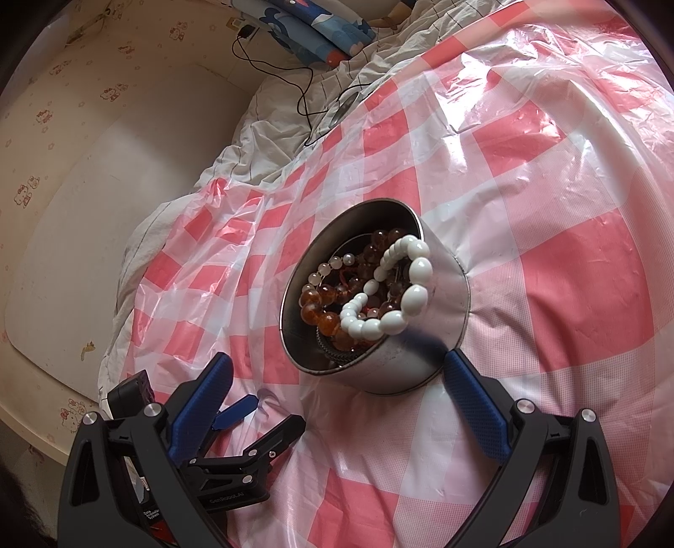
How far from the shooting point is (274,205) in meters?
0.425

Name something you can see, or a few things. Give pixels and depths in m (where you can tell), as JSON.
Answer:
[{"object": "tin", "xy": [421, 358], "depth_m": 0.097}, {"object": "white bead bracelet", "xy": [391, 290]}]

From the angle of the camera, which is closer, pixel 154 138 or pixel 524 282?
pixel 524 282

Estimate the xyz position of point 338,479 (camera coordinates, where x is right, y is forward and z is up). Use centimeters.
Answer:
(0.0, 11.0, -10.6)

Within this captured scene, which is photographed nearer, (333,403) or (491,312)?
(491,312)

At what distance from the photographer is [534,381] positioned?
0.225 feet

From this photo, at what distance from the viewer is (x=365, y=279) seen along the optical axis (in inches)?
5.59

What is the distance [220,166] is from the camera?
0.558m

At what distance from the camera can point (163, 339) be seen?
30.6cm

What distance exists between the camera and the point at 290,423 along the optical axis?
165 millimetres

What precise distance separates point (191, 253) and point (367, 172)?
0.340 metres

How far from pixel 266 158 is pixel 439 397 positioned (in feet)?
2.259

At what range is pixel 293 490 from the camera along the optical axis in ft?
0.432

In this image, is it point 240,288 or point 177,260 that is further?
point 177,260

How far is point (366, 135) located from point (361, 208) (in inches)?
7.31

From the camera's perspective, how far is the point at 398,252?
109 mm

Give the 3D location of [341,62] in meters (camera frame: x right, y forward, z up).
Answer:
(0.009, 0.524, 0.605)

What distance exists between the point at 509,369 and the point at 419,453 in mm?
51
